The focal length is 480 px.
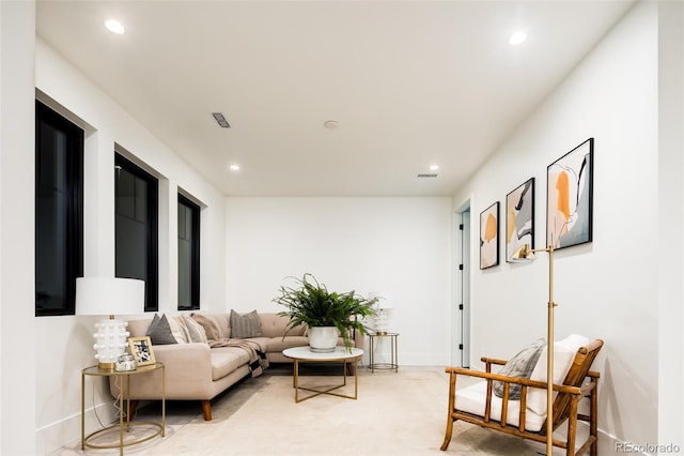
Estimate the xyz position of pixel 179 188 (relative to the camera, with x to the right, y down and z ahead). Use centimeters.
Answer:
(-191, -46, 568)

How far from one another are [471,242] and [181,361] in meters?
3.89

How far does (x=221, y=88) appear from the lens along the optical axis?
3.62 metres

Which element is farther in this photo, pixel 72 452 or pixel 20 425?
pixel 72 452

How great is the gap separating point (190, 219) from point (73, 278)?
300 centimetres

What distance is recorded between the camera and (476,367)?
574 centimetres

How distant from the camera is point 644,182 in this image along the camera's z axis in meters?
2.44

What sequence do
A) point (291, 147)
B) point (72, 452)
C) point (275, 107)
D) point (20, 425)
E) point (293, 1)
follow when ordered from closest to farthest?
1. point (20, 425)
2. point (293, 1)
3. point (72, 452)
4. point (275, 107)
5. point (291, 147)

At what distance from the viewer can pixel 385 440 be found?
3.46 m

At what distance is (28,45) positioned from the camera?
2064mm

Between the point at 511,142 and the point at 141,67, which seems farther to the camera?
the point at 511,142

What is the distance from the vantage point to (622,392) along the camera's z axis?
262 cm

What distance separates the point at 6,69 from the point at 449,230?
6.45m

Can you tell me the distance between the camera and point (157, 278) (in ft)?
16.6

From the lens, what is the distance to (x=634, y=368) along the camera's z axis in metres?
2.50

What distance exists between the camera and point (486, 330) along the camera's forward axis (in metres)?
5.37

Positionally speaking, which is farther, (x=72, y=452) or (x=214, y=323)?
(x=214, y=323)

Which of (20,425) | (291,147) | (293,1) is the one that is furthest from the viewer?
(291,147)

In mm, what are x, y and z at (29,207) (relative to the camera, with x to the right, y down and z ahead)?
(-1348, -90, 2088)

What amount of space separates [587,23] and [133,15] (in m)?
2.52

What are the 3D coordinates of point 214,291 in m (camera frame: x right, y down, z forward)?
(-1.80, 0.90, 6.84)

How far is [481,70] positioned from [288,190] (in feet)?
14.2

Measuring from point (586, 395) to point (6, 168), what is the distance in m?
3.13
